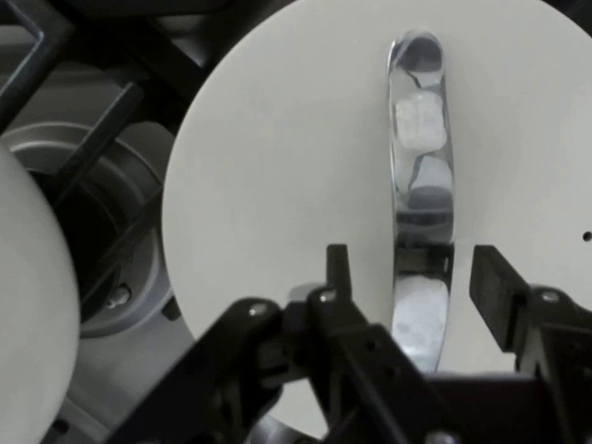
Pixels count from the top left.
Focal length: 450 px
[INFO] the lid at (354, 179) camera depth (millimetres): 172
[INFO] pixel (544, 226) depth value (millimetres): 171
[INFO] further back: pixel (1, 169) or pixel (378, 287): pixel (378, 287)
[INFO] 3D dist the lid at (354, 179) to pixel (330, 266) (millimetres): 43
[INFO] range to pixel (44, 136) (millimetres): 249
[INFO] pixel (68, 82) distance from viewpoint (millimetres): 246
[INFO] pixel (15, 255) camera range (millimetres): 147
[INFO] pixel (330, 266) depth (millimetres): 145
